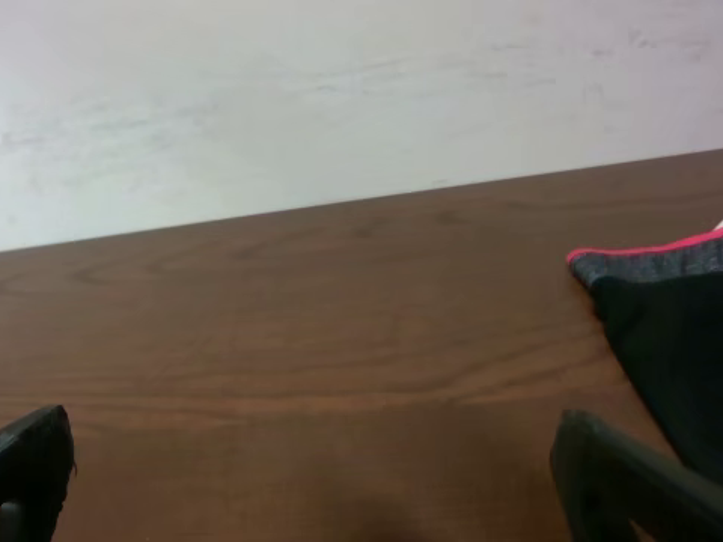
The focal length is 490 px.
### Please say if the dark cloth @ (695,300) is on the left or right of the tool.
right

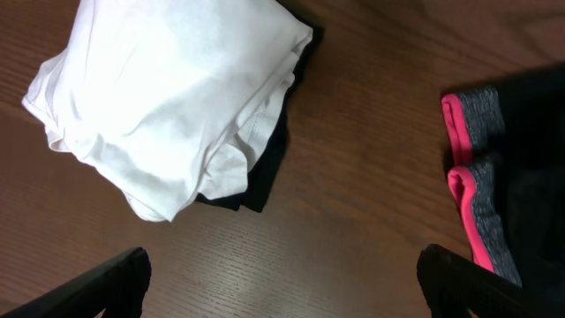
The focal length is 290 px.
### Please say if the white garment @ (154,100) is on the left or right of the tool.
left

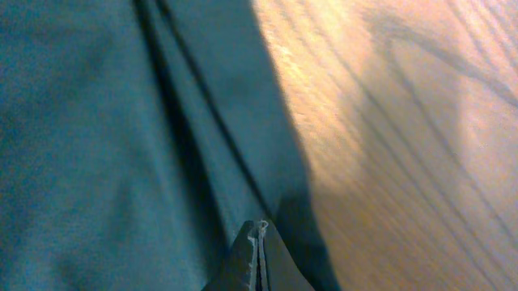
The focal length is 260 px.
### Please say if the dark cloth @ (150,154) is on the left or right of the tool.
left

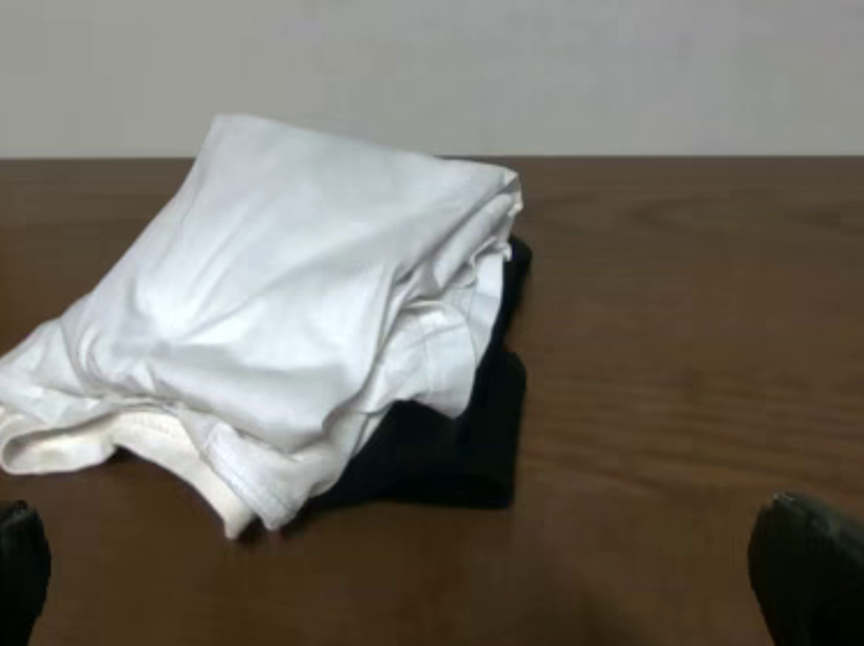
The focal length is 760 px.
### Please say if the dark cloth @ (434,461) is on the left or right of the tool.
right

